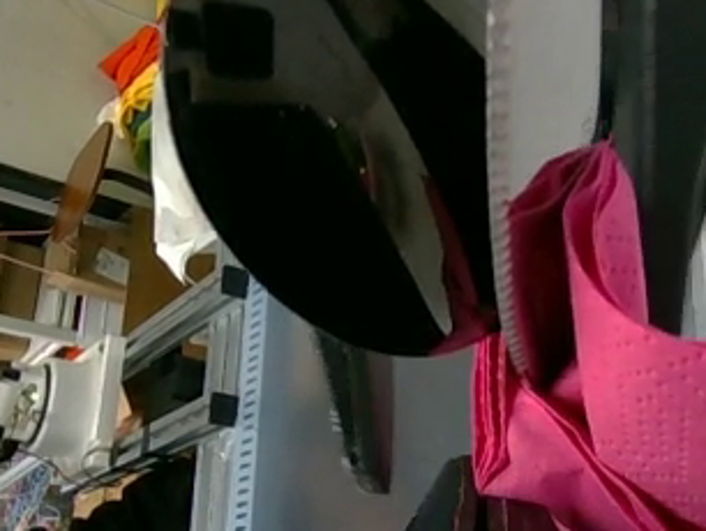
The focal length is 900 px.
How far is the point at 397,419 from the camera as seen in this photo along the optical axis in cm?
60.7

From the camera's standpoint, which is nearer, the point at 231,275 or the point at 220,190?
the point at 220,190

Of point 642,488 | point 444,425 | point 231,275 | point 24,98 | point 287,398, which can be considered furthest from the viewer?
point 24,98

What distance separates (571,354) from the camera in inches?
4.76

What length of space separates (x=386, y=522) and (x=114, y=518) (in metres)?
0.55

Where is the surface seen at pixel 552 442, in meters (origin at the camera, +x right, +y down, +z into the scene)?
(0.027, 0.024, 0.117)

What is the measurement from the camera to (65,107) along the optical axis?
2803 mm

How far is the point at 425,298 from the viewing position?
12.7 cm

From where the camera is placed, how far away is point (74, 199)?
258.3 cm

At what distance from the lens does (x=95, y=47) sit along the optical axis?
9.434 ft

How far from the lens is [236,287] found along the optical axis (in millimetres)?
877

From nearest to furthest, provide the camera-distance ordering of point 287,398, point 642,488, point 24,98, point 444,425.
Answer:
point 642,488, point 444,425, point 287,398, point 24,98

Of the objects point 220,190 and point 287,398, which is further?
point 287,398

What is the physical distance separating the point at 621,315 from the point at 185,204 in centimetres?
111.2

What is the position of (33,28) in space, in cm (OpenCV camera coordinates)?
(-88.7, -65.6, 280.1)

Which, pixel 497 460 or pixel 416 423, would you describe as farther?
pixel 416 423

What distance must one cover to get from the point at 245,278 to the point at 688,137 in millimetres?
780

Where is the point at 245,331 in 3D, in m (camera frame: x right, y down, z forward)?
(-0.096, 0.062, 0.851)

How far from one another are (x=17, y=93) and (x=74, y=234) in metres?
0.47

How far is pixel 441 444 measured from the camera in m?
0.56

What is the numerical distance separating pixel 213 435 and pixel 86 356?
0.29 meters

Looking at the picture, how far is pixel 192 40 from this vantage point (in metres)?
0.11

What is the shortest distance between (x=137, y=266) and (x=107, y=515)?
1597 mm
